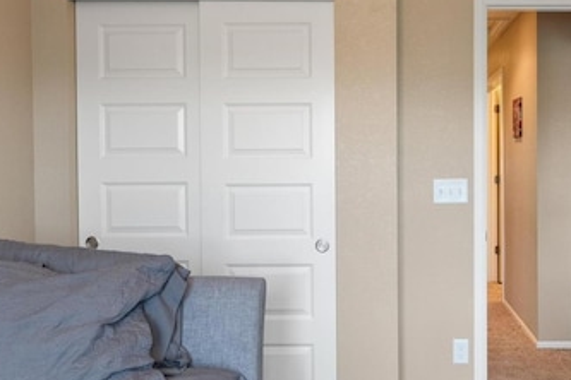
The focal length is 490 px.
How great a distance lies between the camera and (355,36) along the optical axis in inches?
86.6

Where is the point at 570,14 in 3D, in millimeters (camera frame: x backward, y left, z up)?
(-3115, -1998, 1244)

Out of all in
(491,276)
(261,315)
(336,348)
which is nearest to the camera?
(261,315)

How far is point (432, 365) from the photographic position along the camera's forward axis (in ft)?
7.80

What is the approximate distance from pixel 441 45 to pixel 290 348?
1.63m

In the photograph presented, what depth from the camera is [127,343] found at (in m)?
1.41

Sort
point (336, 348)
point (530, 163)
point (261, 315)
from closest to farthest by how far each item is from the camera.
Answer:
point (261, 315) < point (336, 348) < point (530, 163)

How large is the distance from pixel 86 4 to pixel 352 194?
154cm

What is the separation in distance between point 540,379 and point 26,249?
2.72 metres

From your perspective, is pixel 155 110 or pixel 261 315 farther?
pixel 155 110

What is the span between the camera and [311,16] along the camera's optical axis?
2.29 m

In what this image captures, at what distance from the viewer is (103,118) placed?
2.53 meters

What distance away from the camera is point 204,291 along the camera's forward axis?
1656mm

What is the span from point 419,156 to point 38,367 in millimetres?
1720

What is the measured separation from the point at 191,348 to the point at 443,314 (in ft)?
4.25

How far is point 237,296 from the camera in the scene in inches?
64.3

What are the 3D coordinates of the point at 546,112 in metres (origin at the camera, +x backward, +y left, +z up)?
(-3.21, -1.86, 0.56)

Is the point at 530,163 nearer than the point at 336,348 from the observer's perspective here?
No

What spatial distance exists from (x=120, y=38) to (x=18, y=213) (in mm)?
911

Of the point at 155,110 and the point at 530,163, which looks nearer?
the point at 155,110

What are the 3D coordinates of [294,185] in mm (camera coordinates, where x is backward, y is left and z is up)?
(-2344, -57, 21)

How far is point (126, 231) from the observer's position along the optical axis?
8.32 ft

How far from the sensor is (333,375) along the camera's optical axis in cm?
231
